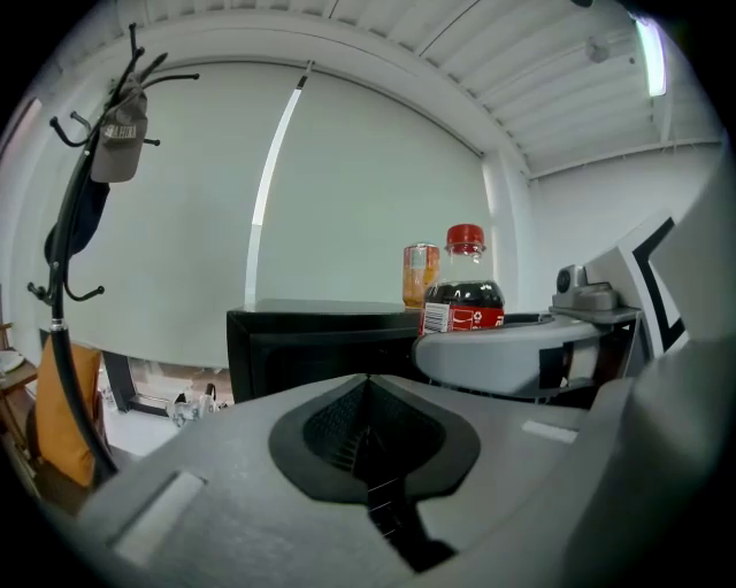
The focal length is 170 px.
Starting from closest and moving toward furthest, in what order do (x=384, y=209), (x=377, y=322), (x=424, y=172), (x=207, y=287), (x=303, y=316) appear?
(x=303, y=316) → (x=377, y=322) → (x=207, y=287) → (x=384, y=209) → (x=424, y=172)

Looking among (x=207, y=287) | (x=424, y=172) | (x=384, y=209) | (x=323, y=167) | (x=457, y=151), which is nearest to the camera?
(x=207, y=287)

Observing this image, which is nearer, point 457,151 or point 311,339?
point 311,339

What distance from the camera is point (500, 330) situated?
7.6 cm

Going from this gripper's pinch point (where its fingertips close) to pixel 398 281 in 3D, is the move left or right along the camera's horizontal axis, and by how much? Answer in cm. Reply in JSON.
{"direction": "right", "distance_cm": 15.4}

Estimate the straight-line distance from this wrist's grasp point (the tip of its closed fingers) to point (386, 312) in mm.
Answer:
105

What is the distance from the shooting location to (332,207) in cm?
73.8

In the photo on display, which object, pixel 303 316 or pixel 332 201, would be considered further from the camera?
pixel 332 201

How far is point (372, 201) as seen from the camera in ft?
2.701

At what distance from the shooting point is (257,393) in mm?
139

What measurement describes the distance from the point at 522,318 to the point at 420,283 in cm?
17.0

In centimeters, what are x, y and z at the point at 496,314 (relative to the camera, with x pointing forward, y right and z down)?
(10.5, 9.0, 1.5)

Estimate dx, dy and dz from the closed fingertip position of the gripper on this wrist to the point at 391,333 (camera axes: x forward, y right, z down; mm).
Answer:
(100, 22, -2)

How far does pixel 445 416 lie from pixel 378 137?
1262mm

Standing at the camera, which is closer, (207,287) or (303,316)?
(303,316)

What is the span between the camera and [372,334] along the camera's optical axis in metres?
0.197

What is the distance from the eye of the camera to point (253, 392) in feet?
0.450

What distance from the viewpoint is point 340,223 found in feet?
2.485

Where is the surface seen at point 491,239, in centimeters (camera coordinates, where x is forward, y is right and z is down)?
(135.1, 113.0, -48.7)

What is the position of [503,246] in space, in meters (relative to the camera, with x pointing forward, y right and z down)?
(1.293, 1.209, -0.415)

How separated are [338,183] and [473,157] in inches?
60.80

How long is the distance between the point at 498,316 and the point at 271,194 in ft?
2.741

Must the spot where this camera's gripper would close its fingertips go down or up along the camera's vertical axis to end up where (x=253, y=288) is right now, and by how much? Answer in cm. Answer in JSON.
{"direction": "up", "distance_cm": 6.8}

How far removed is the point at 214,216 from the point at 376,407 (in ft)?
2.742

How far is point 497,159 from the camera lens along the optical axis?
4.079 ft

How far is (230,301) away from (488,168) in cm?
232.0

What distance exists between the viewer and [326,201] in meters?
0.725
